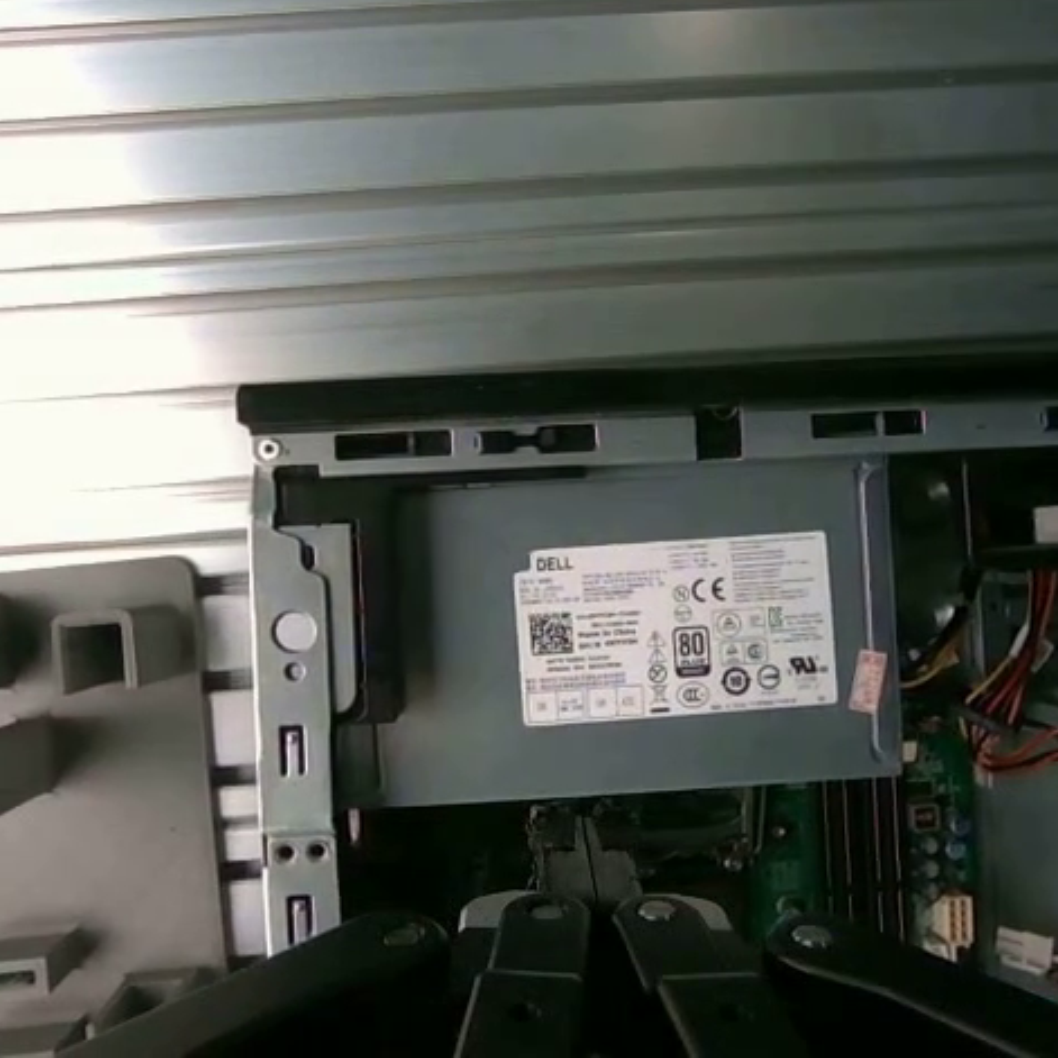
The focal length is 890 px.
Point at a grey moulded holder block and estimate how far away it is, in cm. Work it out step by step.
Position in the image: (138, 648)
Edge pixels: (55, 654), (194, 643)
Size in the image = sqrt((194 - 55)^2 + (654 - 643)^2) = 139 px
Actual size: about 5.4 cm
Depth = focal length * actual size / size in the image = 890 * 5.4 / 139 = 34.6 cm
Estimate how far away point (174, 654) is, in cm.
35.8
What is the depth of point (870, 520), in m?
0.22
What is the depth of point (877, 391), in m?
0.21
